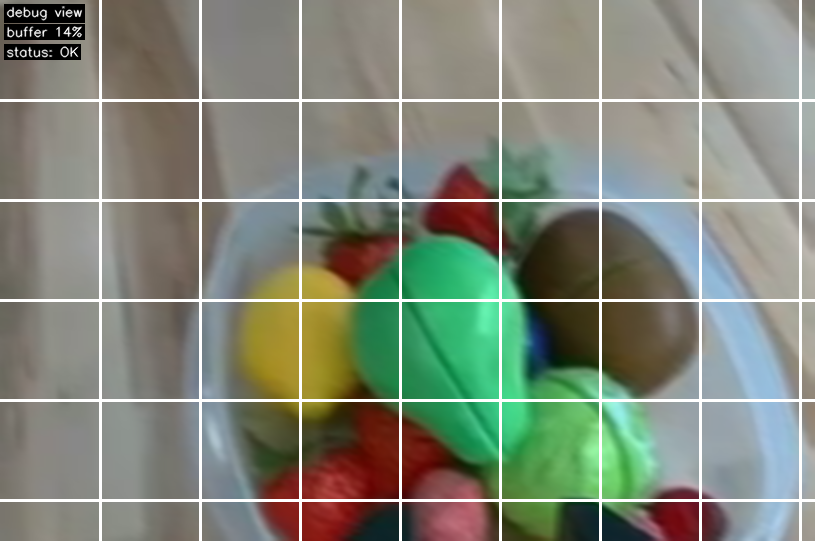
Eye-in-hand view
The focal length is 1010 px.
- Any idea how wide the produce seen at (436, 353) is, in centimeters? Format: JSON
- {"value_cm": 5.7}
